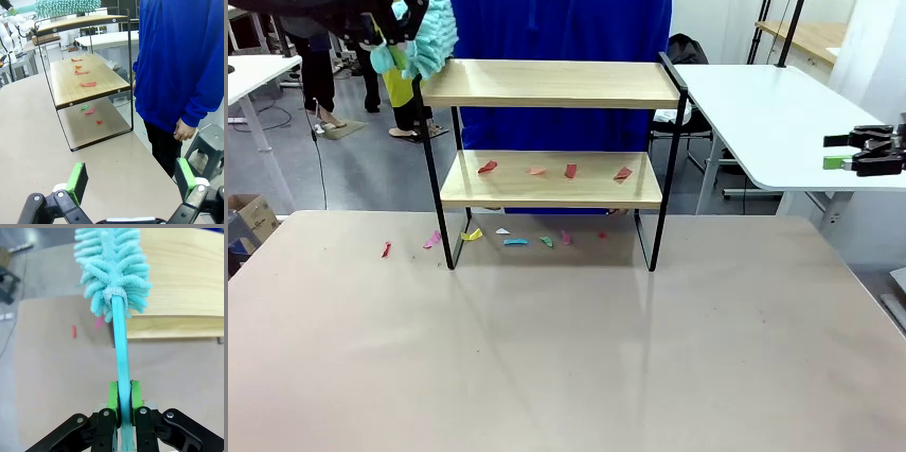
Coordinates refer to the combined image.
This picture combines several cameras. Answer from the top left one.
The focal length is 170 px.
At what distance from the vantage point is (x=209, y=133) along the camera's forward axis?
3.536 ft

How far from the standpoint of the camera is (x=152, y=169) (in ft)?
1.352

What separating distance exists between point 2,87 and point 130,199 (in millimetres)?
1088

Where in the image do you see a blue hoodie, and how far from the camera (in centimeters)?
(184, 60), 46.8 centimeters

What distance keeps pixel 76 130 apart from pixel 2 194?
0.328 meters

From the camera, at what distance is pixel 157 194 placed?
35.1 centimetres

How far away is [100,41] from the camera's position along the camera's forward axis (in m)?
1.797

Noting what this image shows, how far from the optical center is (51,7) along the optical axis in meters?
0.542

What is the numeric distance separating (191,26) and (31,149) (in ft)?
2.055

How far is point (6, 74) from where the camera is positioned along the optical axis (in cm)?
223.1

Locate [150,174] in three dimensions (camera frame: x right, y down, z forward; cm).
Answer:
(9.7, 16.0, 40.0)

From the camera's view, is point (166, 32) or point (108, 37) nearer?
point (166, 32)

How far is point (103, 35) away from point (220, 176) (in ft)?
7.033

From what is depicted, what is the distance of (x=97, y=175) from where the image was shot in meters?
0.415

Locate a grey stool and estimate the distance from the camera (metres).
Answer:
[212,140], 1.022 metres

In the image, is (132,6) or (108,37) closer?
(108,37)

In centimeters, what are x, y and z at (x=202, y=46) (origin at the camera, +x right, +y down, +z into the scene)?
(26.0, -19.6, 41.5)

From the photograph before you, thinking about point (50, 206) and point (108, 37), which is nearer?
point (50, 206)

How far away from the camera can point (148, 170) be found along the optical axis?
1.356ft
